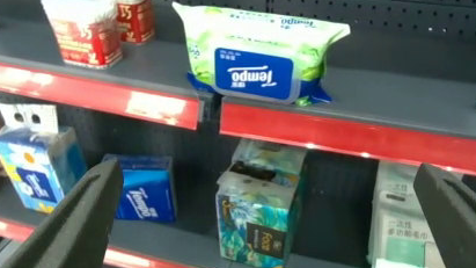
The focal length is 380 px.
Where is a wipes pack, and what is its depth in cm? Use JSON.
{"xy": [257, 51], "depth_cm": 43.7}
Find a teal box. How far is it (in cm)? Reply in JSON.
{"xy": [41, 157], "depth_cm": 75.6}
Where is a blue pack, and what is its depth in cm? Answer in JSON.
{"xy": [148, 196], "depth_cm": 81.1}
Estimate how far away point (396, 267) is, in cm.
70.2
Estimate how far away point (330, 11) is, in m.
0.656
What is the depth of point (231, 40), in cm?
43.7
